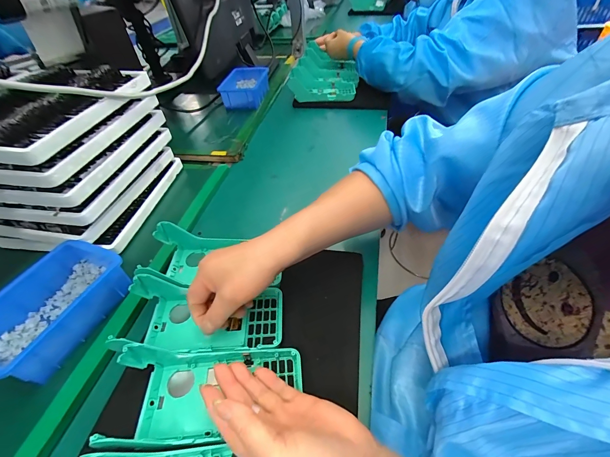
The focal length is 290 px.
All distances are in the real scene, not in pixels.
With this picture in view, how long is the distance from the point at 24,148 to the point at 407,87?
661 millimetres

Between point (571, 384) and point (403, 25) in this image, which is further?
point (403, 25)

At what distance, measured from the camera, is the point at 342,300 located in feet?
1.202

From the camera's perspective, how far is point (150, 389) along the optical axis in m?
0.296

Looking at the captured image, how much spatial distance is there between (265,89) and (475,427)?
2.525 feet

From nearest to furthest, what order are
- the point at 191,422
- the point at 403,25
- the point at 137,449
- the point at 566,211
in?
the point at 566,211 < the point at 137,449 < the point at 191,422 < the point at 403,25

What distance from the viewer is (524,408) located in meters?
0.143

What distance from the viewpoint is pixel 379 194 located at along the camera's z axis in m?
0.325

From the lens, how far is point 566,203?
153 mm

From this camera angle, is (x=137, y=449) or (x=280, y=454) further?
(x=137, y=449)

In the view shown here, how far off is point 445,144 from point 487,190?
0.239 feet

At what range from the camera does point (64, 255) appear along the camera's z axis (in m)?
0.376

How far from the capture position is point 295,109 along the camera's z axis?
0.745 meters

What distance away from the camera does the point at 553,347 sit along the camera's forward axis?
21.5 cm

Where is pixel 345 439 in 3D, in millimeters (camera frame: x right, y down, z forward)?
(28, 150, 209)

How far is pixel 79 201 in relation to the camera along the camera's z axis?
352mm

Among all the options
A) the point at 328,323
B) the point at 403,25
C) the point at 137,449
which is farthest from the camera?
the point at 403,25

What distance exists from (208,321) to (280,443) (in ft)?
0.468

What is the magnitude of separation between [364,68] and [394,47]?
0.079m

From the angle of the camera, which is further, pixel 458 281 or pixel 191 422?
pixel 191 422

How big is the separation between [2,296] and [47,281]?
0.138 feet

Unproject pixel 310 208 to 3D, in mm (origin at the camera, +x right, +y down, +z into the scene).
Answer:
(6, -22, 323)

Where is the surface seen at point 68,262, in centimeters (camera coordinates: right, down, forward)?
(-30.6, 4.3, 38.1)
